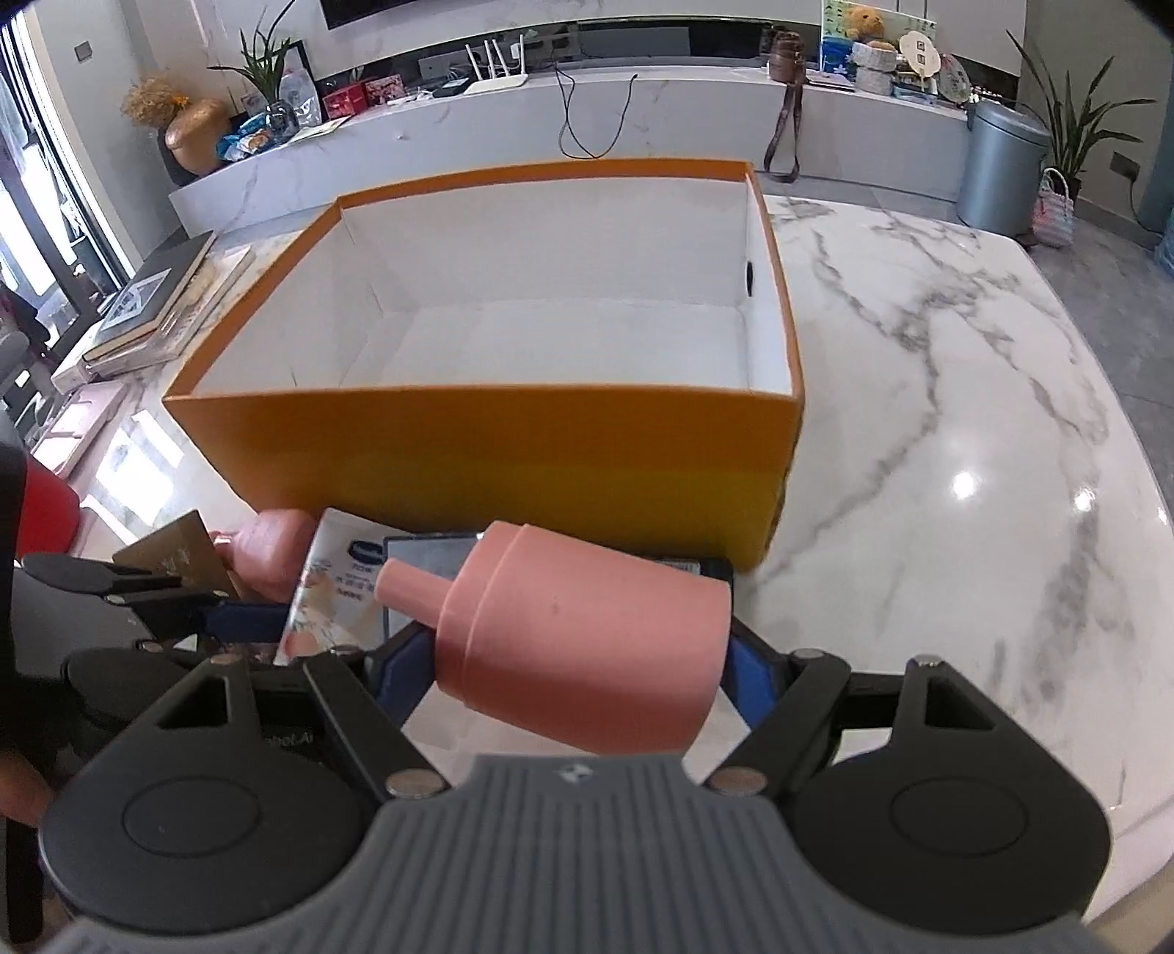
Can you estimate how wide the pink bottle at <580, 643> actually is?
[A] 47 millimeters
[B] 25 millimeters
A
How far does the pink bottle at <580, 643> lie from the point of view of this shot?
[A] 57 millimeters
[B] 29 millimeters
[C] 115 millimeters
C
